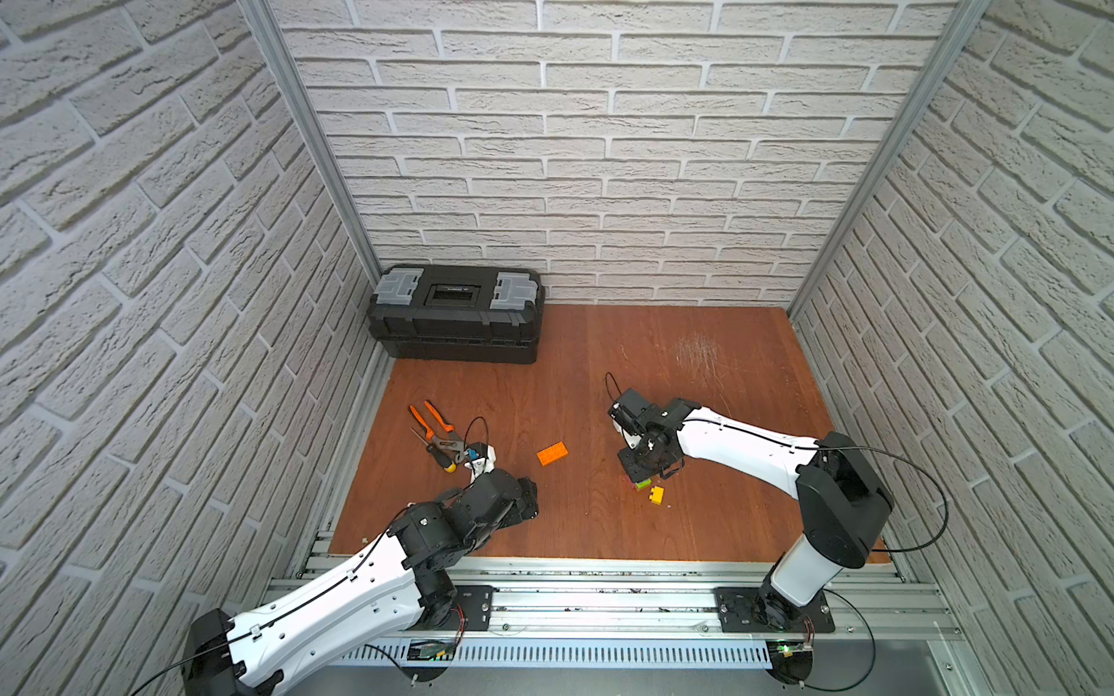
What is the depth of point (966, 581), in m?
0.72
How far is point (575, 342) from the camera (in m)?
1.16
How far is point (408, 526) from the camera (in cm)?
54.4
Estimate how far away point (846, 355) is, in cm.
103.4
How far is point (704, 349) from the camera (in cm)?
114.4
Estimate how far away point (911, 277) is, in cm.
83.9
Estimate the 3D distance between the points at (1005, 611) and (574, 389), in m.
0.85
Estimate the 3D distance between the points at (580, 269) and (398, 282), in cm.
47.2
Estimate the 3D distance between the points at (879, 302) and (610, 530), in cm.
76.6
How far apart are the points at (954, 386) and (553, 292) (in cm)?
90.6
